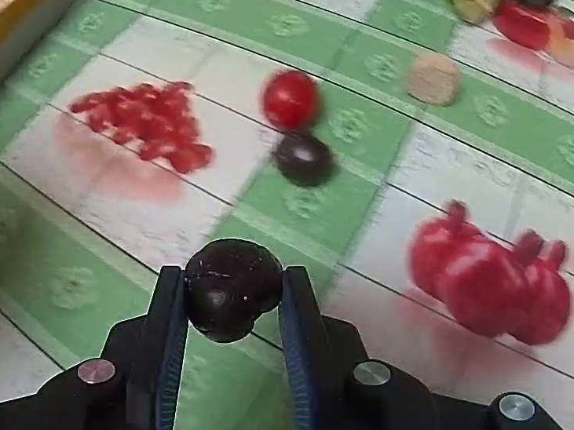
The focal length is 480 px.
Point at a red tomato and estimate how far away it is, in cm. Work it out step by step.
Pixel: (290, 97)
Edges: (261, 100), (318, 100)
Size in pixels = 318 - 261 = 57 px
True size ~ 2.8 cm
Depth = focal length * true size / size in pixels = 480 * 2.8 / 57 = 23.6 cm
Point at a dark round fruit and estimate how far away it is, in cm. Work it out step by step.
Pixel: (232, 282)
Edges: (196, 253), (257, 316)
Size in pixels = sqrt((257 - 196)**2 + (316 - 253)**2) = 88 px
True size ~ 2.2 cm
Depth = focal length * true size / size in pixels = 480 * 2.2 / 88 = 12.0 cm
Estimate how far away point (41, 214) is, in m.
0.233
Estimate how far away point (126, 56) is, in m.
0.296
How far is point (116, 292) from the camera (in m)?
0.205
